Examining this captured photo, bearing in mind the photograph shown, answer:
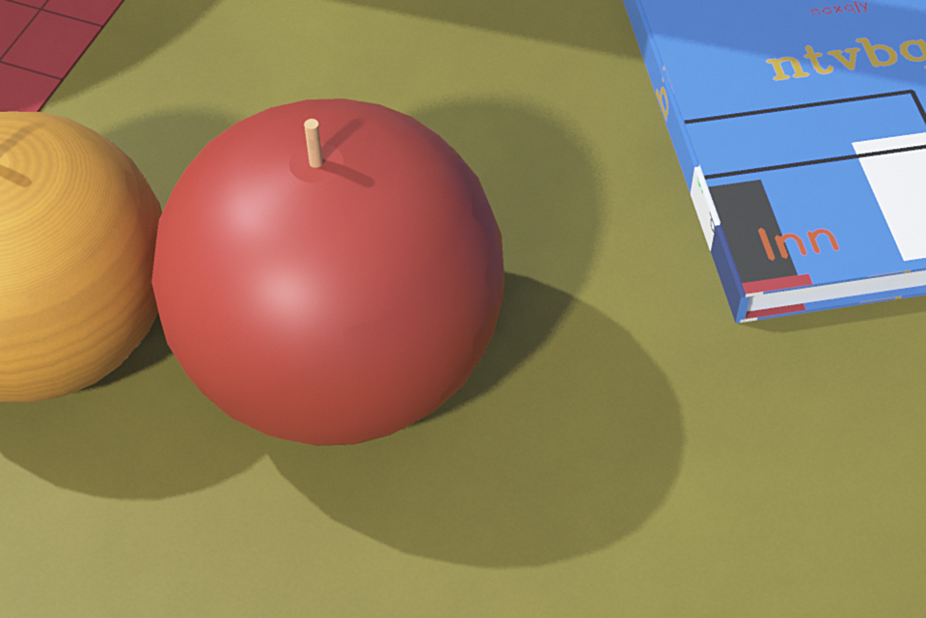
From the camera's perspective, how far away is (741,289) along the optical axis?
0.336m

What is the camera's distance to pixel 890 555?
30.7 cm

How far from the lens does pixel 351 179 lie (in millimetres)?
283

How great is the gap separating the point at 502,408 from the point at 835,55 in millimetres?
126

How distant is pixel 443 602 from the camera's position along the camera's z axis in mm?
302

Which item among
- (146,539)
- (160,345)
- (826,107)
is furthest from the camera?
(826,107)

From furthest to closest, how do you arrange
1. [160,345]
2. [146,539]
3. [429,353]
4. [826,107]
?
[826,107] → [160,345] → [146,539] → [429,353]

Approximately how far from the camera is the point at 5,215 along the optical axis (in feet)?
0.957

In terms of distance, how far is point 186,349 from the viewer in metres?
0.292

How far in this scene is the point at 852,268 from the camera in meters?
0.337

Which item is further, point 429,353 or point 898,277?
point 898,277

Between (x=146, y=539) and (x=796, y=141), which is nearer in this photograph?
(x=146, y=539)

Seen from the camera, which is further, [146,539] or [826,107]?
[826,107]

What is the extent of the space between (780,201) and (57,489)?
16.9 centimetres

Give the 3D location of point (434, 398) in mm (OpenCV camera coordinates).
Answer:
(-5, 17, 298)

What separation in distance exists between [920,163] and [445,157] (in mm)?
123

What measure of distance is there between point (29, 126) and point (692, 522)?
0.505 feet

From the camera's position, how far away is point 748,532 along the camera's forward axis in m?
0.310

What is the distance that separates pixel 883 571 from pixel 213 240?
145 millimetres

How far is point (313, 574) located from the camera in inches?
12.04

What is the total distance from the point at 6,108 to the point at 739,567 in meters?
0.210

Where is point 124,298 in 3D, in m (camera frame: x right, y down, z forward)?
(-0.067, -0.002, 0.305)

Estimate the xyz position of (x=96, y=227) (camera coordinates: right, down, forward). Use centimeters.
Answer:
(-7.1, -1.6, 29.9)
